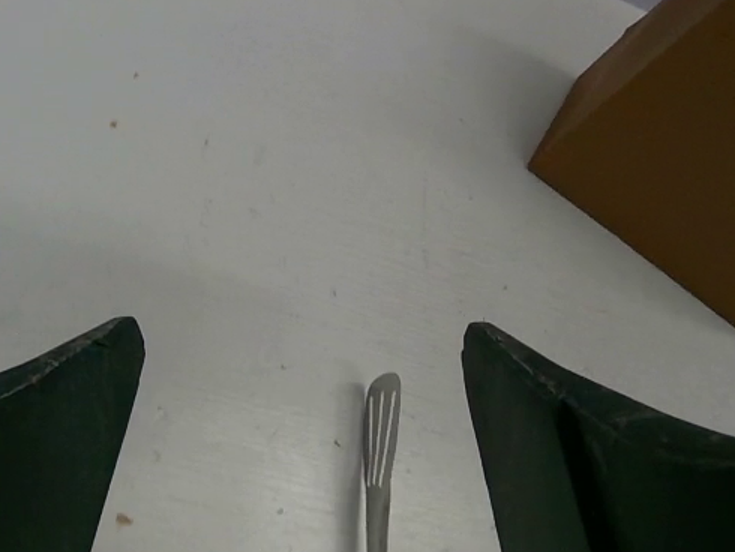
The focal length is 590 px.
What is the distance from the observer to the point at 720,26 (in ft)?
0.969

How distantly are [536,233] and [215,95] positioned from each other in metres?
0.221

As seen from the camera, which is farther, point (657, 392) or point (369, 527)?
point (657, 392)

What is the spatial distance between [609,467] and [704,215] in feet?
1.176

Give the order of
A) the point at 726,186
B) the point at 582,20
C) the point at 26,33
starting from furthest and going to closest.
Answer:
1. the point at 582,20
2. the point at 726,186
3. the point at 26,33

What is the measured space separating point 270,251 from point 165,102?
10.8 centimetres

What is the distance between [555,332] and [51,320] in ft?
0.930

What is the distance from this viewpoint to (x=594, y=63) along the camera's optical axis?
434 millimetres

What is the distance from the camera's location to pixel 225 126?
1.112 feet

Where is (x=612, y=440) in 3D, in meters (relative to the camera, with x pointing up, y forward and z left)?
(-0.021, 0.079, -0.032)

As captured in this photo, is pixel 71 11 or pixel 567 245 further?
pixel 567 245

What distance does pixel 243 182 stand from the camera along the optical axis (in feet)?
1.083

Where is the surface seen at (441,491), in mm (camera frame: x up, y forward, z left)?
(-111, 307, -38)

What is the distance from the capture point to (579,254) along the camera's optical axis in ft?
1.314

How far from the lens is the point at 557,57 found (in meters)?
0.466

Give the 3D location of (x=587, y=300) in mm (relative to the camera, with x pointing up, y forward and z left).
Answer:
(-16, 388, -140)

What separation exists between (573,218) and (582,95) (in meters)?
0.083

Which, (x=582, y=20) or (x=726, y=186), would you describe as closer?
(x=726, y=186)

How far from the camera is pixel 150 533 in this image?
25.2cm

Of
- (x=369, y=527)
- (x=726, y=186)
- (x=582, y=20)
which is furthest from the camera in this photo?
(x=582, y=20)

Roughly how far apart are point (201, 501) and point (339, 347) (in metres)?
0.103

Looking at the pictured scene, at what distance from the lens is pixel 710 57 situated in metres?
0.309

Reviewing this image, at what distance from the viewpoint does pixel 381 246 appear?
347 millimetres
